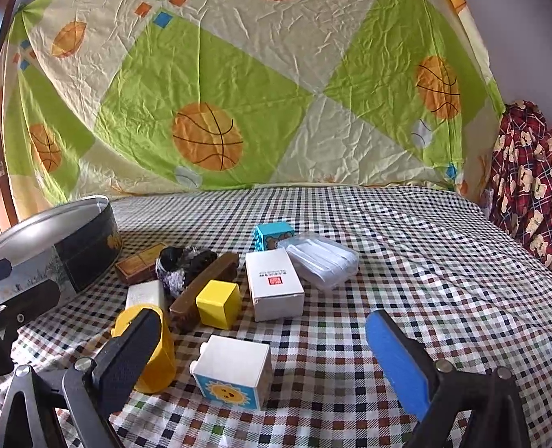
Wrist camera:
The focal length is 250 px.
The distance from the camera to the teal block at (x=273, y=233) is 28 cm.
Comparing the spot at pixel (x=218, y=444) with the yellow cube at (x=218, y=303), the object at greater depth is the yellow cube at (x=218, y=303).
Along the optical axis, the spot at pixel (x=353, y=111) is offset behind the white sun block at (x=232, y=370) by 36 cm.
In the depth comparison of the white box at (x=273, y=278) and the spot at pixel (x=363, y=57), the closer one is the white box at (x=273, y=278).
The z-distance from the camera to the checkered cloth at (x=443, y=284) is 21 cm.
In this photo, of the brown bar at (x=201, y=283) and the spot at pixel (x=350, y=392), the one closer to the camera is the spot at pixel (x=350, y=392).
